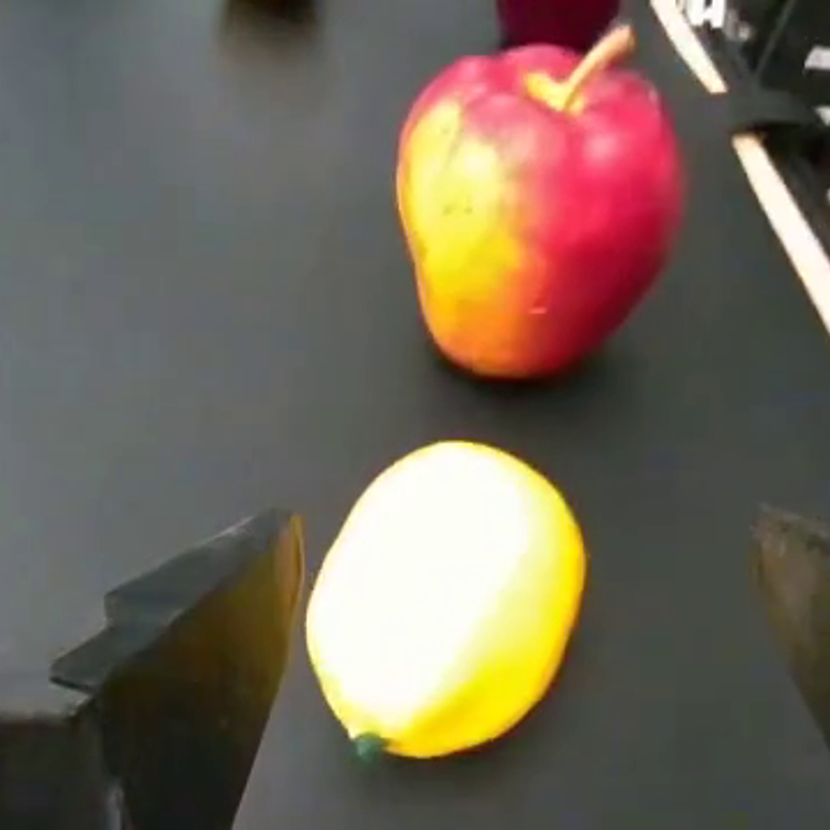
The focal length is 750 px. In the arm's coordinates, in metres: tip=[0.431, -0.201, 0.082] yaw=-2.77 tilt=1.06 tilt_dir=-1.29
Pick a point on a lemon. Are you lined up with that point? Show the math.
Lemon: pixel (446, 595)
Going straight down, the gripper lands at: (485, 653)
Offset right in the image: about -0.008 m
Offset up in the image: about 0.010 m
Image right, in the arm's axes = (cos(yaw), sin(yaw)) = (cos(-2.77), sin(-2.77)) = (-0.932, -0.363)
Image up, in the arm's axes = (-sin(yaw), cos(yaw)) = (0.363, -0.932)
Move = offset right * image right + offset up * image up = -0.008 * (-0.932, -0.363) + 0.010 * (0.363, -0.932) = (0.011, -0.006) m
New position = tip + move = (0.431, -0.201) + (0.011, -0.006) = (0.442, -0.207) m
Distance to move = sqrt(0.011^2 + (-0.006)^2) = 0.013 m
Lined up (within 0.02 m)? 0.013 < 0.02, so yes
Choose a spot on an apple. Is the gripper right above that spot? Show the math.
Apple: pixel (538, 146)
Going straight down, the gripper lands at: (485, 653)
Offset right in the image: about 0.007 m
Offset up in the image: about 0.100 m
Image right, in the arm's axes = (cos(yaw), sin(yaw)) = (cos(-2.77), sin(-2.77)) = (-0.932, -0.363)
Image up, in the arm's axes = (-sin(yaw), cos(yaw)) = (0.363, -0.932)
Move = offset right * image right + offset up * image up = 0.007 * (-0.932, -0.363) + 0.100 * (0.363, -0.932) = (0.030, -0.096) m
New position = tip + move = (0.431, -0.201) + (0.030, -0.096) = (0.461, -0.297) m
Distance to move = sqrt(0.030^2 + (-0.096)^2) = 0.101 m
Lined up (within 0.02 m)? 0.101 >= 0.02, so no
